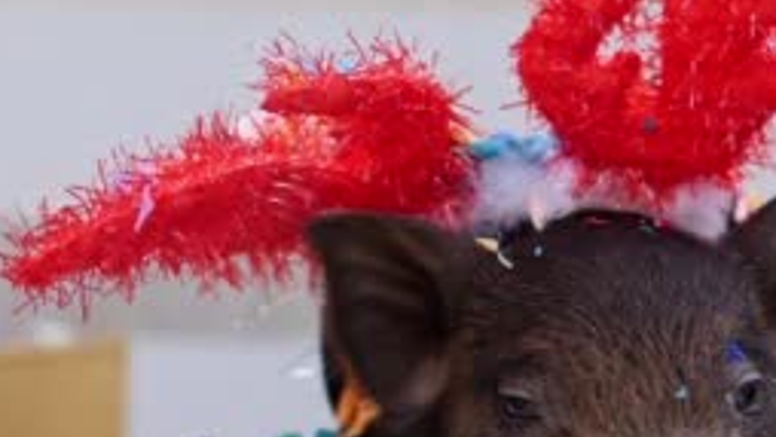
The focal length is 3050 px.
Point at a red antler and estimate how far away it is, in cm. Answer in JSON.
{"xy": [258, 178], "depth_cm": 65.7}
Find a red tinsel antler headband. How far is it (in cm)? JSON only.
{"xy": [588, 96], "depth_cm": 64.9}
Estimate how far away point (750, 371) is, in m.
0.641
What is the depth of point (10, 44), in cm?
113.7
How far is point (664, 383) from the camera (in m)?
0.623
